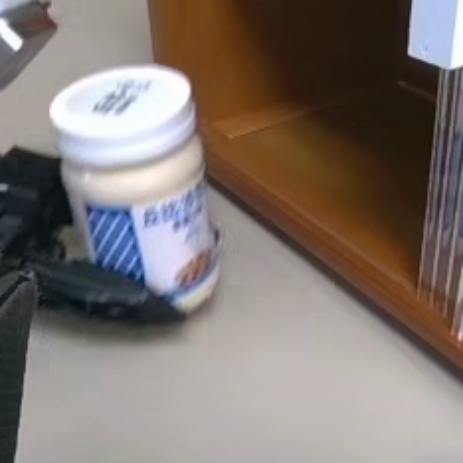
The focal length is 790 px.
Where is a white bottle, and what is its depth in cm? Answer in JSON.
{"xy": [131, 149], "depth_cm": 28.7}
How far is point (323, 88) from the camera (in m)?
0.47
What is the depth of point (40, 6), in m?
0.32
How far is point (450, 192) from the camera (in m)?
0.28
